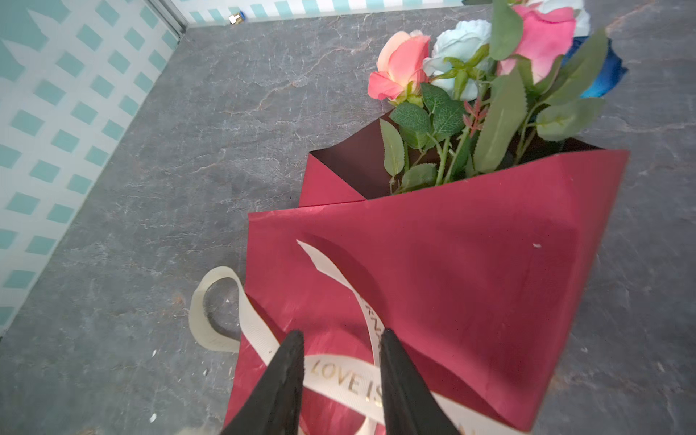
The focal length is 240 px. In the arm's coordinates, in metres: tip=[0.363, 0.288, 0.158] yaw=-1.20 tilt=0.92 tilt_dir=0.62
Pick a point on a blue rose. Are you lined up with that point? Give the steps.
Blue rose: pixel (612, 73)
Going straight down, the gripper lands at: (377, 336)
Error right in the image ≈ 0.194 m
Error up in the image ≈ 0.170 m
Image right, in the arm's axes = (cos(yaw), sin(yaw)) = (cos(-1.20), sin(-1.20)) = (0.362, -0.932)
Image up, in the arm's axes = (-sin(yaw), cos(yaw)) = (0.932, 0.362)
Move = error right × image right + error up × image up = 0.194 × (0.362, -0.932) + 0.170 × (0.932, 0.362) = (0.229, -0.119) m
New position = tip + move = (0.363, 0.288) + (0.229, -0.119) = (0.592, 0.169) m
Length of the move = √(0.229² + (-0.119)²) = 0.258 m
Lined up (within 0.02 m)? 0.258 ≥ 0.02, so no
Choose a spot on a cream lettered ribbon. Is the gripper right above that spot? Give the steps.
Cream lettered ribbon: pixel (344, 378)
Going straight down, the gripper lands at: (377, 336)
Error right in the image ≈ -0.019 m
Error up in the image ≈ -0.022 m
Image right, in the arm's axes = (cos(yaw), sin(yaw)) = (cos(-1.20), sin(-1.20)) = (0.362, -0.932)
Image up, in the arm's axes = (-sin(yaw), cos(yaw)) = (0.932, 0.362)
Move = error right × image right + error up × image up = -0.019 × (0.362, -0.932) + (-0.022) × (0.932, 0.362) = (-0.027, 0.010) m
New position = tip + move = (0.363, 0.288) + (-0.027, 0.010) = (0.336, 0.298) m
Length of the move = √((-0.027)² + 0.010²) = 0.029 m
Lined up (within 0.02 m)? 0.029 ≥ 0.02, so no
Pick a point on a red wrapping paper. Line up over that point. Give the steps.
Red wrapping paper: pixel (467, 259)
Going straight down, the gripper lands at: (377, 336)
Error right in the image ≈ 0.065 m
Error up in the image ≈ 0.043 m
Image right, in the arm's axes = (cos(yaw), sin(yaw)) = (cos(-1.20), sin(-1.20)) = (0.362, -0.932)
Image up, in the arm's axes = (-sin(yaw), cos(yaw)) = (0.932, 0.362)
Move = error right × image right + error up × image up = 0.065 × (0.362, -0.932) + 0.043 × (0.932, 0.362) = (0.064, -0.045) m
New position = tip + move = (0.363, 0.288) + (0.064, -0.045) = (0.427, 0.243) m
Length of the move = √(0.064² + (-0.045)²) = 0.078 m
Lined up before moving (within 0.02 m)? 0.078 ≥ 0.02, so no
